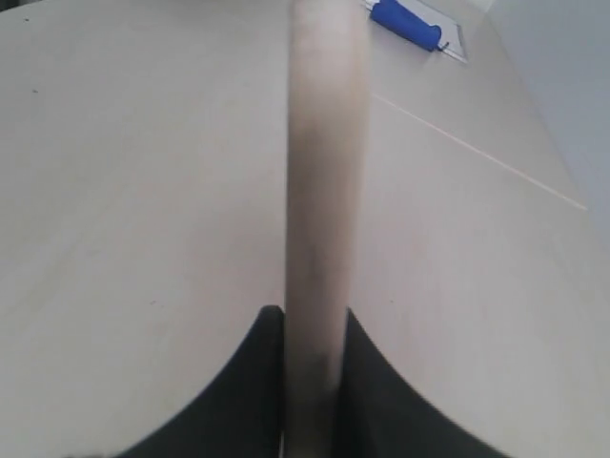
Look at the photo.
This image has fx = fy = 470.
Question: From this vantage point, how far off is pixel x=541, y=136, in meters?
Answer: It's about 0.834m away.

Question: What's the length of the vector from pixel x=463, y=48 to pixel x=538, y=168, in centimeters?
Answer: It's about 48.7cm.

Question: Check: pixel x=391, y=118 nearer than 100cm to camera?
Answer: yes

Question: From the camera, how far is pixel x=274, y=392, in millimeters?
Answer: It's about 88mm away.

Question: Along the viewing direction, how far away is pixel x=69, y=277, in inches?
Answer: 10.3in from the camera.

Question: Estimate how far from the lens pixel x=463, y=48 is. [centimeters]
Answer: It's 108.6cm away.

